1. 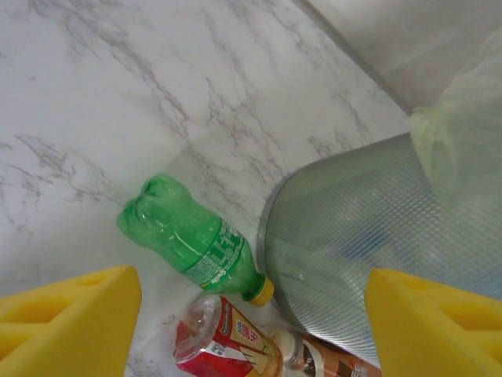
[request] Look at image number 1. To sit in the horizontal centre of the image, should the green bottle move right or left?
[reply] right
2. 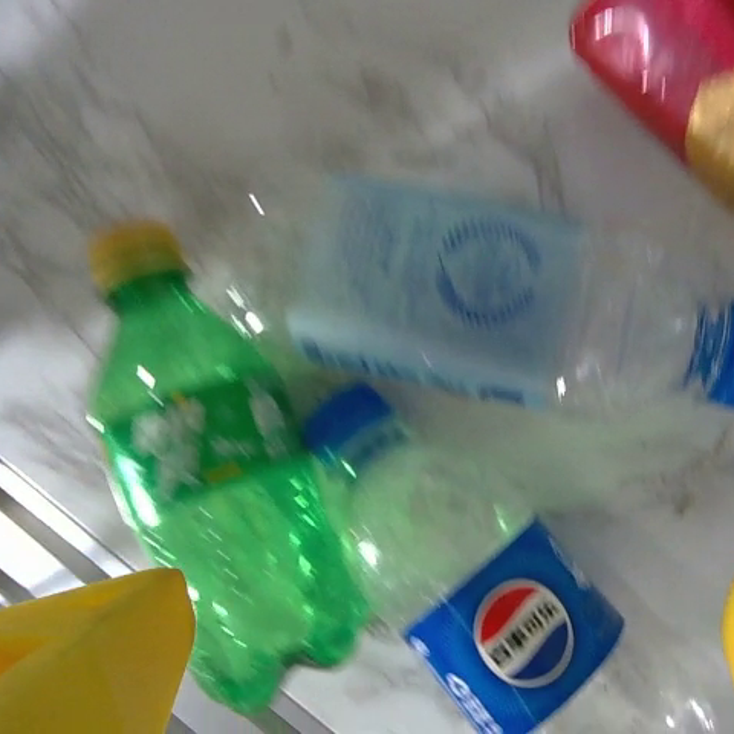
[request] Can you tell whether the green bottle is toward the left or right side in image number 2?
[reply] left
